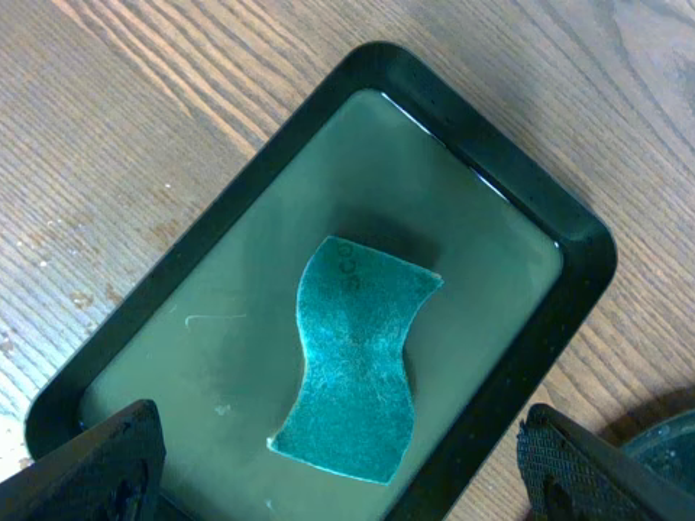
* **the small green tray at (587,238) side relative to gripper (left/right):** Right.
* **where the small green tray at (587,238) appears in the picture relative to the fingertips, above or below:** Above.
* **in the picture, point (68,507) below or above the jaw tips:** Below.
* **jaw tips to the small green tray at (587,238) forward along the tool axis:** 180 millimetres.
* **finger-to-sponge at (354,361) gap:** 147 millimetres.
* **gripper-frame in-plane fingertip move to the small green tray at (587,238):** 142 millimetres to the right; 35 millimetres down.
